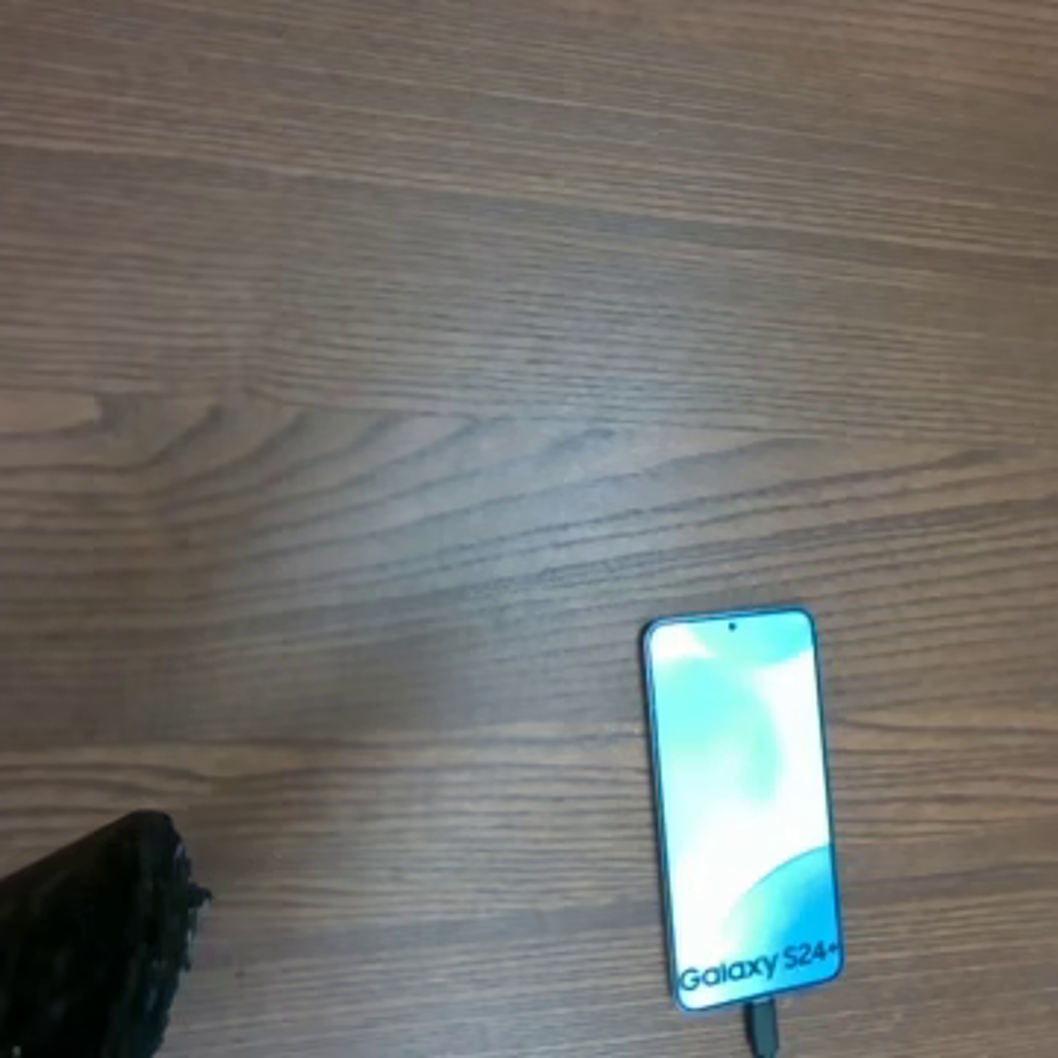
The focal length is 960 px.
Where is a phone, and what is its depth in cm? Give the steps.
Pixel: (733, 671)
Edge pixels: (726, 615), (760, 999)
Span in the image = sqrt((760 - 726)**2 + (999 - 615)**2) = 386 px
Actual span ~ 15.8 cm
Depth = focal length * actual span / span in the image = 960 * 15.8 / 386 = 39.3 cm
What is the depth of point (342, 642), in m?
0.357
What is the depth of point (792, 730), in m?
0.402
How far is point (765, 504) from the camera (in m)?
0.414
